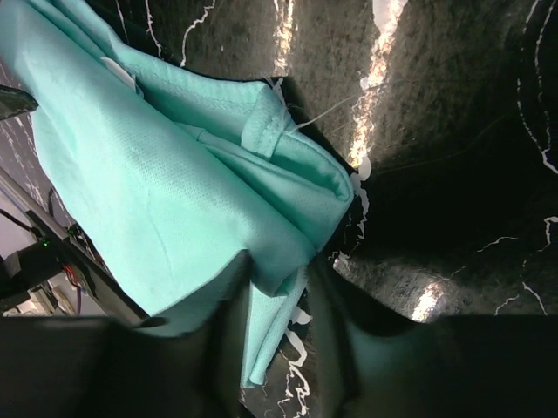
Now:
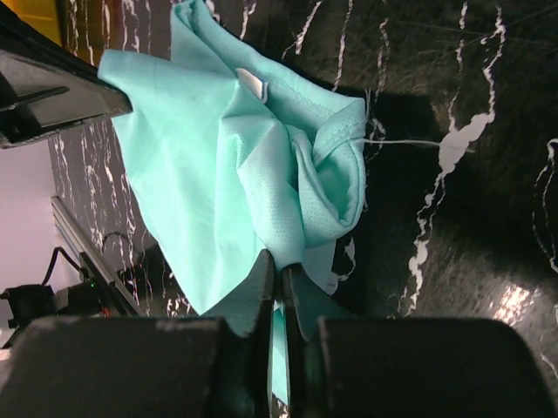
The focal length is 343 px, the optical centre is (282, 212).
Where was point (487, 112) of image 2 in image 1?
out of view
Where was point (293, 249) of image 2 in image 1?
moved
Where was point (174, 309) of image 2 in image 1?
hidden
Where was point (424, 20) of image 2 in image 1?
out of view
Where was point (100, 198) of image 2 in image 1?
[20, 148]
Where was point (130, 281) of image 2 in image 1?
[79, 236]
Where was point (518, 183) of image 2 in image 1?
[495, 32]
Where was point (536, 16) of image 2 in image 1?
out of view
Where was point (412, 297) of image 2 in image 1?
[359, 224]
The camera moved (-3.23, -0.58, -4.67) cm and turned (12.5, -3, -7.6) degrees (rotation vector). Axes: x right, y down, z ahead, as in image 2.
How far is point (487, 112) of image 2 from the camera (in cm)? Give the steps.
Match in image 1: out of view, so can't triangulate
Depth ≈ 13.0 cm
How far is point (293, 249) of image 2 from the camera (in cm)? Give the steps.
Match in image 1: it moved, so can't triangulate
Depth ≈ 13.2 cm
